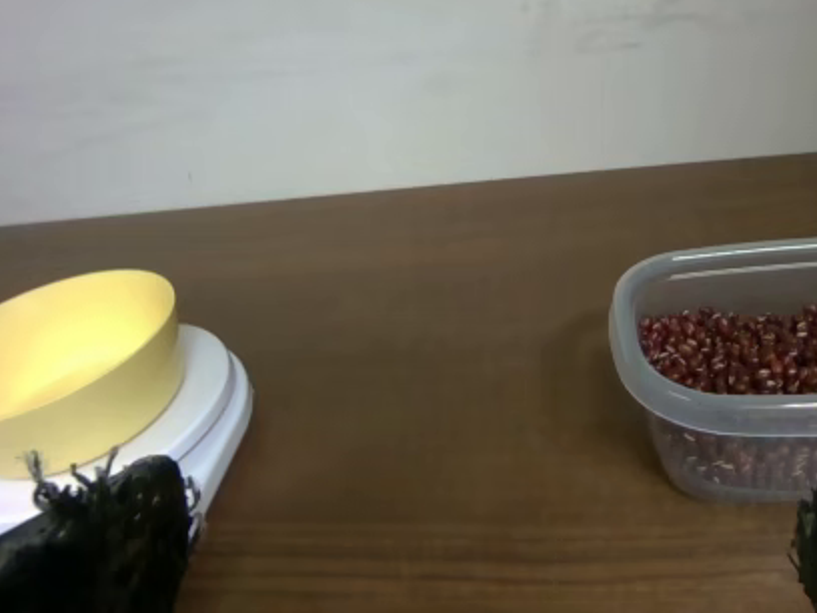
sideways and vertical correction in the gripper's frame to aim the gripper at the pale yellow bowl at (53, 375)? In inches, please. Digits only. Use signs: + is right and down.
[-9.8, 5.3]
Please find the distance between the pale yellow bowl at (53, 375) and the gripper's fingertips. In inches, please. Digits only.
14.1
